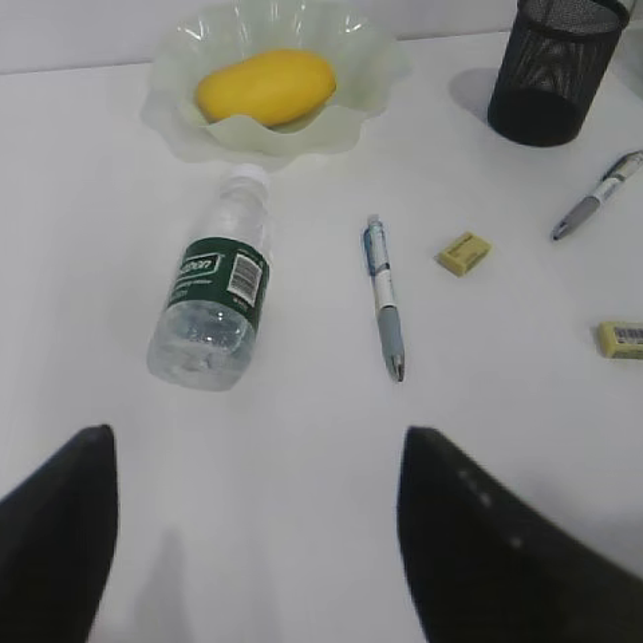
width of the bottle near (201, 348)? 5.5 centimeters
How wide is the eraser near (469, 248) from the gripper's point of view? 2.3 centimeters
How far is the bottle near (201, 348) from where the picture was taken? 38.3 centimeters
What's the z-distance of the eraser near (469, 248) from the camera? 46.1 centimeters
